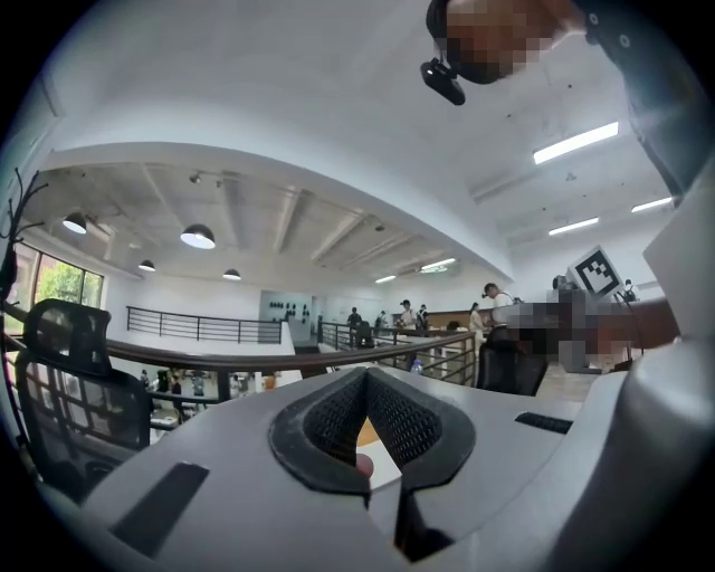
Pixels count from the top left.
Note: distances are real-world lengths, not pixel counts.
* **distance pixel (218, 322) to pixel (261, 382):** 2.50 metres
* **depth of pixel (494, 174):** 2.30 metres
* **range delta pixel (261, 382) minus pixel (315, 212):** 0.69 metres
